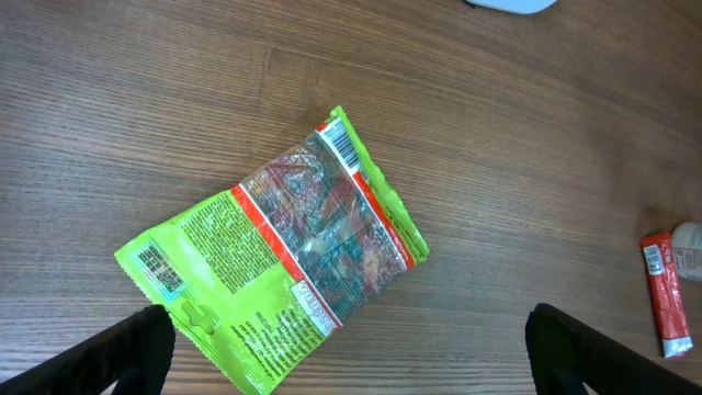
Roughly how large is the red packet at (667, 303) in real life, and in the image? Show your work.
Real size ≈ 14.3 cm
Edges: (654, 235), (678, 355)
Size in pixels = √((678 - 654)² + (355 - 235)²) = 122 px
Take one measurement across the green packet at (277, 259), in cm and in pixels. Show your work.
Real size ≈ 12.5 cm
Edges: (232, 189), (327, 336)
Size in pixels = √((327 - 232)² + (336 - 189)²) = 175 px
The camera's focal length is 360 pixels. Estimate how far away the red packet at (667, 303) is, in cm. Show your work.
Distance = focal length × real size / size in pixels = 360 × 14.3 / 122 = 42.2 cm
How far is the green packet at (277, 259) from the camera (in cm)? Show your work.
Distance = focal length × real size / size in pixels = 360 × 12.5 / 175 = 25.7 cm
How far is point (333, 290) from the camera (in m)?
0.257
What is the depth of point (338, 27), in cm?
27.3
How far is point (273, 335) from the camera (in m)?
0.251
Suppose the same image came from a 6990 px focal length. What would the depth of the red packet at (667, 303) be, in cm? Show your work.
Distance = focal length × real size / size in pixels = 6990 × 14.3 / 122 = 819.3 cm
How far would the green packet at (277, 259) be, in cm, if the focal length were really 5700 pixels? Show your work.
Distance = focal length × real size / size in pixels = 5700 × 12.5 / 175 = 407.1 cm
